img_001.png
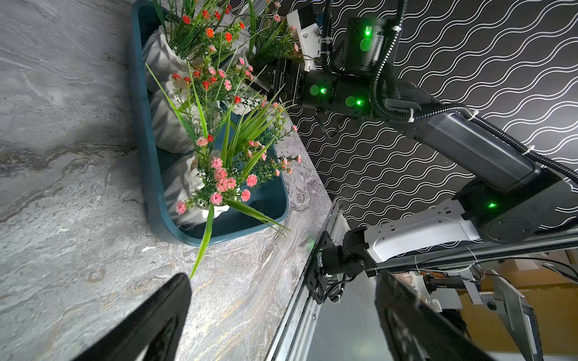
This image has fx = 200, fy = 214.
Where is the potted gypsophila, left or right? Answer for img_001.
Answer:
left
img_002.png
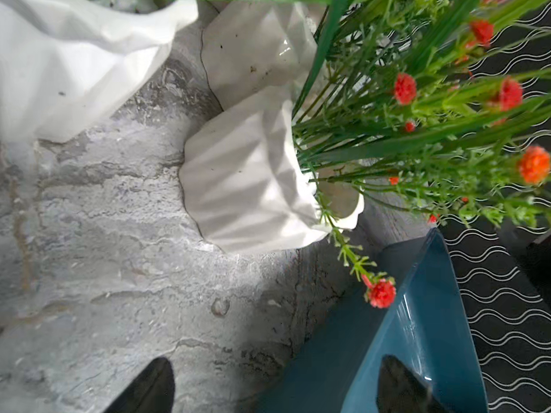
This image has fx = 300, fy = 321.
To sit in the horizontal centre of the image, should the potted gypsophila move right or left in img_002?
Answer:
left
